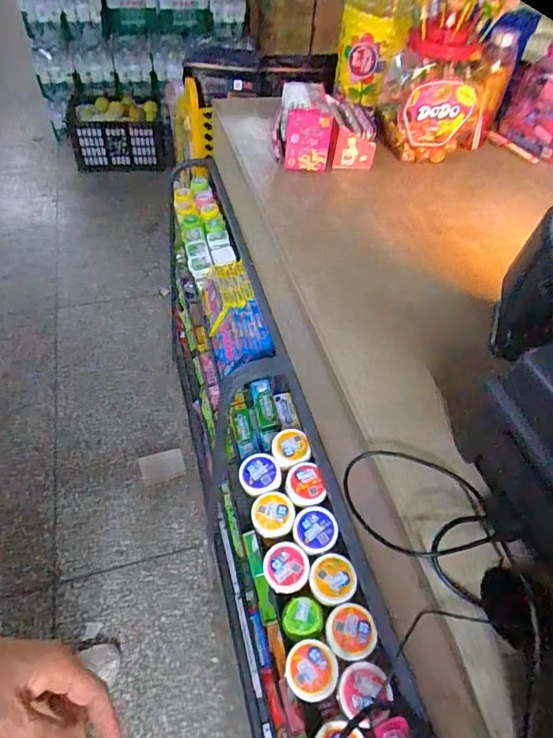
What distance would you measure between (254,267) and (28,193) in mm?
1851

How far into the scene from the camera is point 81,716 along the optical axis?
34.3 cm

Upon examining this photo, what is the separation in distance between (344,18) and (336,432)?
2.408 feet

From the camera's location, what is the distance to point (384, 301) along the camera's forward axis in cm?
62.0

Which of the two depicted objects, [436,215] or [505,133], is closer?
[436,215]

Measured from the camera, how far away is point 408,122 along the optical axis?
77.6 cm

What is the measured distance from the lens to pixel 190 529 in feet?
4.217

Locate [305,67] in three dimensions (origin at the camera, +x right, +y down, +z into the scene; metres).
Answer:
(0.062, -0.652, 1.020)

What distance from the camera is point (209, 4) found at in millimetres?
2153

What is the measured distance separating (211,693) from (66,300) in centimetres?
140.1

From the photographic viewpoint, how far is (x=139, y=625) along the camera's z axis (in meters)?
1.145

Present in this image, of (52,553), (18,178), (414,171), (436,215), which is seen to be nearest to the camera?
(436,215)

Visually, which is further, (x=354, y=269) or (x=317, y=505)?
(x=354, y=269)

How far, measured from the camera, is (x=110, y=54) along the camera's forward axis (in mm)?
2208

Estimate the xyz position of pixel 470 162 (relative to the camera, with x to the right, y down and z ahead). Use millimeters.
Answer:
(358, -382, 871)

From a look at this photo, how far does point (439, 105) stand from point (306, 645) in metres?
0.801

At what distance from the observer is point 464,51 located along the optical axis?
0.725m

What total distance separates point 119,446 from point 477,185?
116.6 centimetres

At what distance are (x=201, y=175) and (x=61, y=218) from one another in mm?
1324

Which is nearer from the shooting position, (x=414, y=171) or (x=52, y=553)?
(x=414, y=171)

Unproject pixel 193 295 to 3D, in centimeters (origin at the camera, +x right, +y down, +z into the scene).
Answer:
(-18.8, -16.5, 106.5)

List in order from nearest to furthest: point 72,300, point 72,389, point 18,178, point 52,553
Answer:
1. point 52,553
2. point 72,389
3. point 72,300
4. point 18,178

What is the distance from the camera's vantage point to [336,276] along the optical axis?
64.4 centimetres
